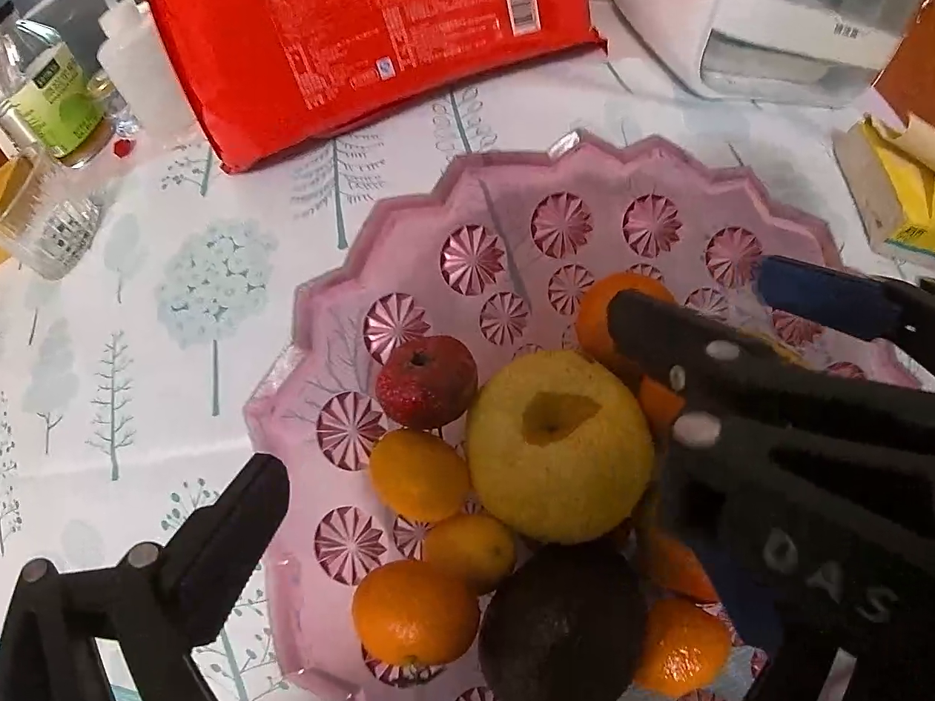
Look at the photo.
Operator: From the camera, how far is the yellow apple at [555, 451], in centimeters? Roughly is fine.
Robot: 14 cm
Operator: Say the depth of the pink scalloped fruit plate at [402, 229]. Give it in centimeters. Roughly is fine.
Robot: 17 cm
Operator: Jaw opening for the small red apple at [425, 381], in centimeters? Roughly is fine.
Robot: 3 cm
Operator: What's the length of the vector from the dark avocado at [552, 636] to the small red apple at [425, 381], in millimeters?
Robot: 92 mm
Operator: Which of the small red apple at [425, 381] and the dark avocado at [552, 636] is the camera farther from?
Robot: the small red apple
